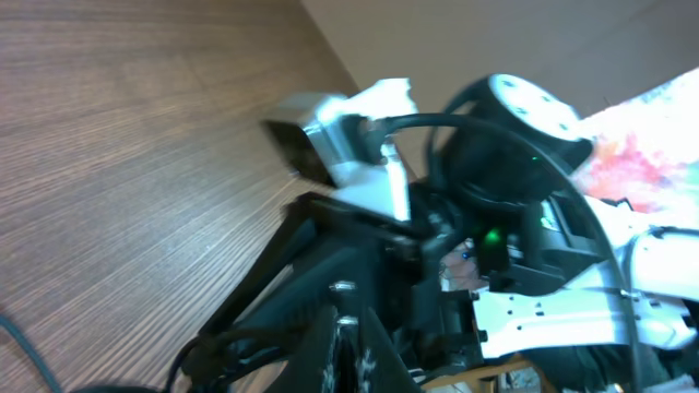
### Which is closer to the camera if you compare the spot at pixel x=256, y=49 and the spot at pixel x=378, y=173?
The spot at pixel x=378, y=173

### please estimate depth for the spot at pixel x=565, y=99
723 mm

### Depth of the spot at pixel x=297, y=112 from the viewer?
154 mm

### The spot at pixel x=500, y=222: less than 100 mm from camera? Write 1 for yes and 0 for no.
0

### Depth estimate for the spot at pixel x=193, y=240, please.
361 mm

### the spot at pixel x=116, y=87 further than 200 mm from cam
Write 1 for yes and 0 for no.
1

